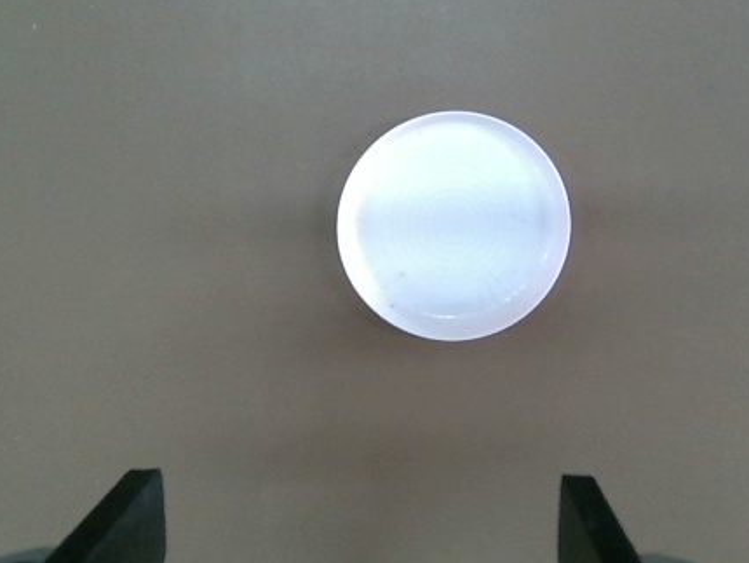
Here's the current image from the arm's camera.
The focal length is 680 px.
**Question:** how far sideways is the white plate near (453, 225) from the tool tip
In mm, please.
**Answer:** right 48 millimeters

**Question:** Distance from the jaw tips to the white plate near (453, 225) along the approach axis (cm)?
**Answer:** roughly 38.7 centimeters

